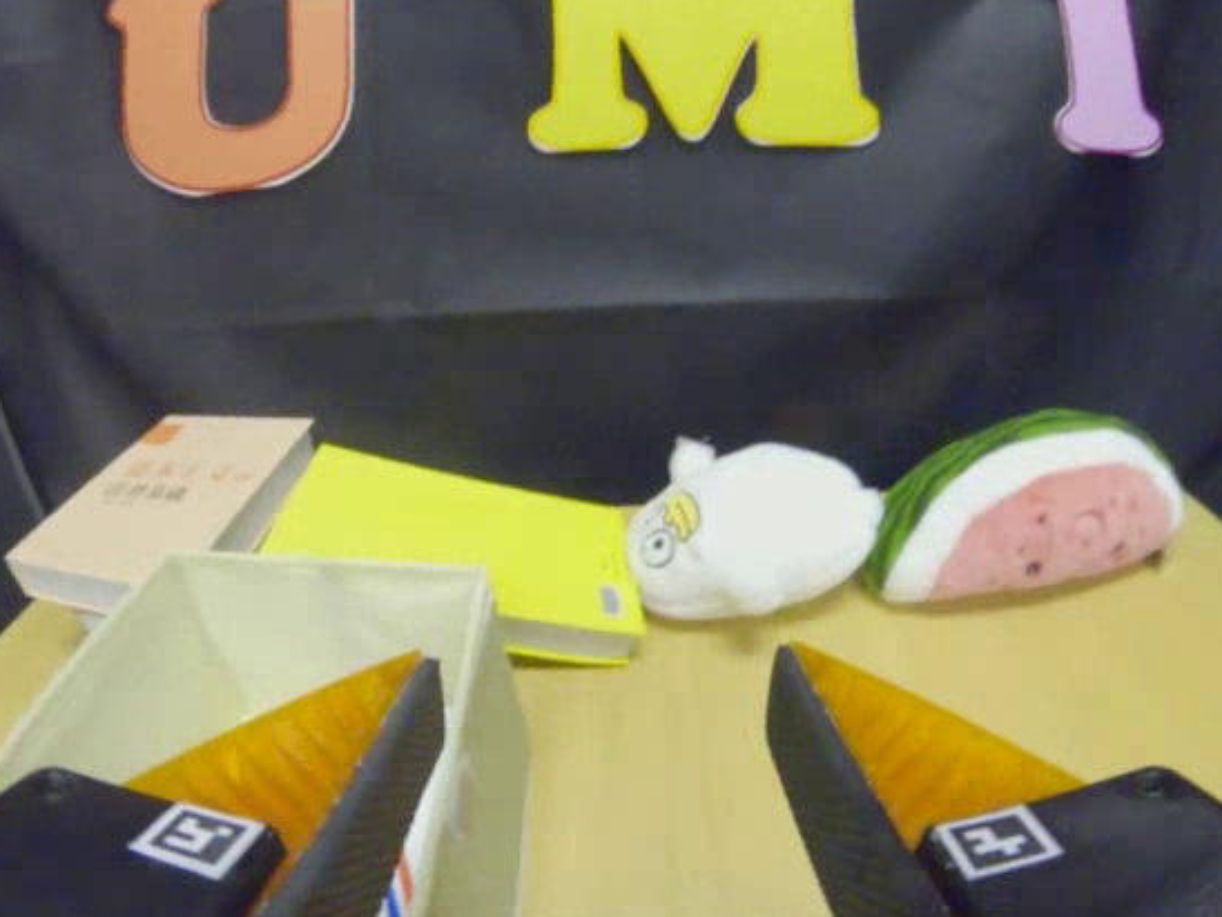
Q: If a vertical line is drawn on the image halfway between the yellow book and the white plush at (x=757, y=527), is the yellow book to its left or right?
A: left
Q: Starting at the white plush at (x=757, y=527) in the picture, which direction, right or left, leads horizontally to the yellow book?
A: left
